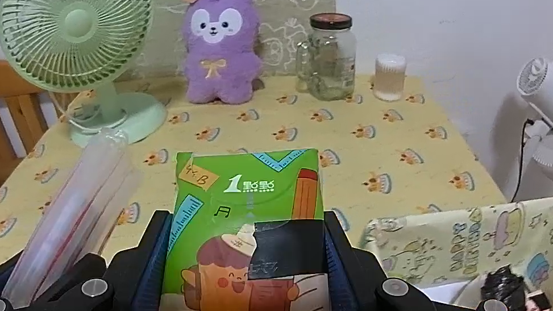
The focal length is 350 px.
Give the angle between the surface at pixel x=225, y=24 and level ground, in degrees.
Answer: 54°
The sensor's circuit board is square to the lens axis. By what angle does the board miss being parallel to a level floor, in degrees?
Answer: 54°
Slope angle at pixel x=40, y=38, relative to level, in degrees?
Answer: 85°
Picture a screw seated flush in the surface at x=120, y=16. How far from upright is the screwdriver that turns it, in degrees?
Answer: 86°
